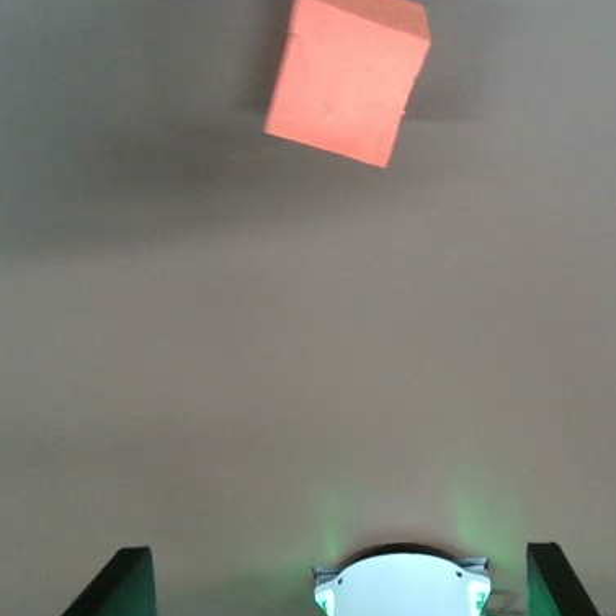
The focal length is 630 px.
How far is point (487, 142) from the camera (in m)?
0.358
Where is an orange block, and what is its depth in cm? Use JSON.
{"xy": [343, 66], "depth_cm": 27.4}
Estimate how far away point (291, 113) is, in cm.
28.7
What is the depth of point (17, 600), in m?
0.734
